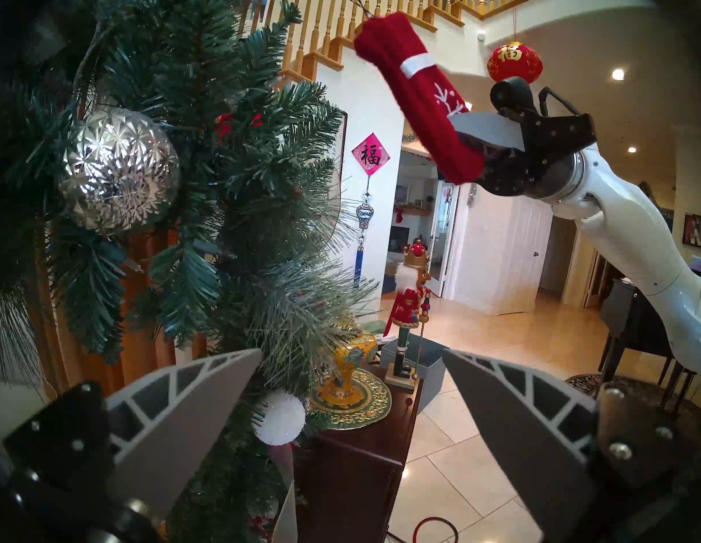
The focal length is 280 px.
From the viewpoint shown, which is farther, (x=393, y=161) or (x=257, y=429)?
(x=393, y=161)

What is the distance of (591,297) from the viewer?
415.5 cm

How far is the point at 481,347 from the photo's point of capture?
2618 millimetres

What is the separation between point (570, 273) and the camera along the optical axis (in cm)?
422.8

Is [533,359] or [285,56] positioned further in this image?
[533,359]

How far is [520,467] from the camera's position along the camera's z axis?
6.3 cm

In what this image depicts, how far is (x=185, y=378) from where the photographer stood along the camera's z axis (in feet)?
0.243

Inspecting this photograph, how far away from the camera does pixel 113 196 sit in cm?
13.0

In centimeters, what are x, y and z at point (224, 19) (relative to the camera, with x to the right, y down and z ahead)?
(-6.7, -13.5, 12.4)

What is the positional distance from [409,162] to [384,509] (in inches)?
162.33

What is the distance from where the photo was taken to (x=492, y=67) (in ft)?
5.934

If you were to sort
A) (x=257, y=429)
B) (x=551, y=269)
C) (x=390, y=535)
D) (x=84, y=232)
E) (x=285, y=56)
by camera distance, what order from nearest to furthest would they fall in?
(x=84, y=232) < (x=257, y=429) < (x=390, y=535) < (x=285, y=56) < (x=551, y=269)

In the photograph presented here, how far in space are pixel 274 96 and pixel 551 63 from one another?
3.006 meters

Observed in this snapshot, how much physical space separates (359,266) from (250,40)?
76.88 inches

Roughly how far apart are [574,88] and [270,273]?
346.7cm

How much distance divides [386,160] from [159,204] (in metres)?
2.067

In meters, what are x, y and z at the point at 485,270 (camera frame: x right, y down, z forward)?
(1.821, -0.012, 3.666)

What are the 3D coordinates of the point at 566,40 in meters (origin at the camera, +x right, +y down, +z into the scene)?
(1.664, -1.792, 1.622)

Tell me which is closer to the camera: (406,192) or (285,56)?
(285,56)

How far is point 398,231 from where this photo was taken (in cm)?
407.9

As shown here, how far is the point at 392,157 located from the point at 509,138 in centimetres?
200.3

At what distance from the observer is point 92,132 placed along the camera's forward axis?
4.57 inches

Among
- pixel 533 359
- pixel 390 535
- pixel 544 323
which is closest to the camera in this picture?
pixel 390 535
